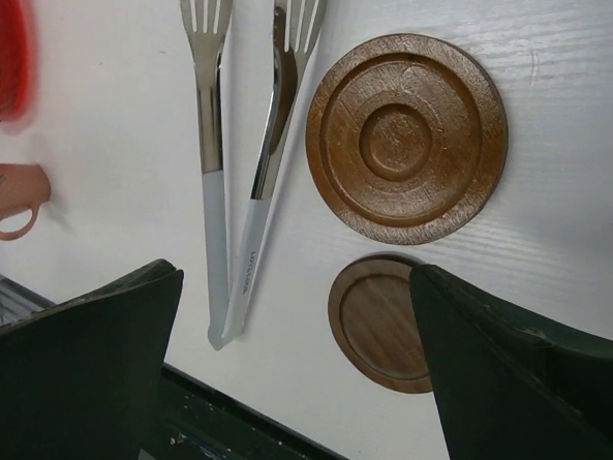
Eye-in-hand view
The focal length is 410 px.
Find the distance between the surface at (x=449, y=101) and the camera.
Answer: 0.194 m.
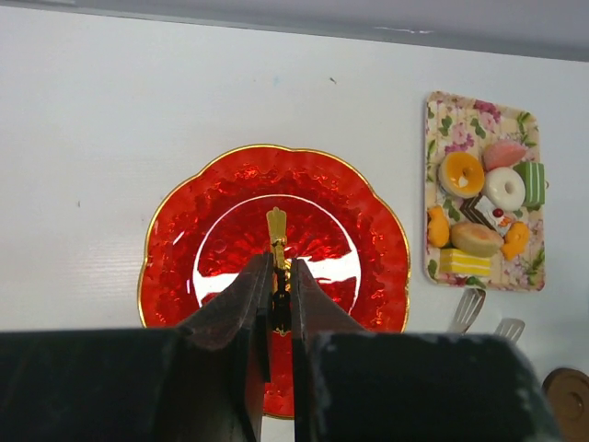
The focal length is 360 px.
Find the distance between the surface at (x=106, y=214) and the camera.
Answer: 0.420 m.
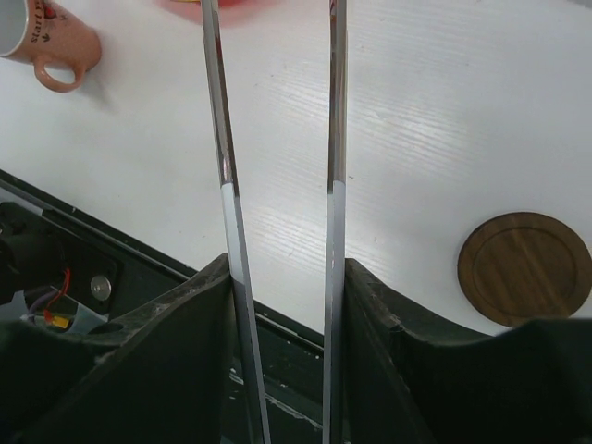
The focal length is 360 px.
Find the distance between the surface at (x=549, y=205) and the camera.
Answer: 0.268 m.
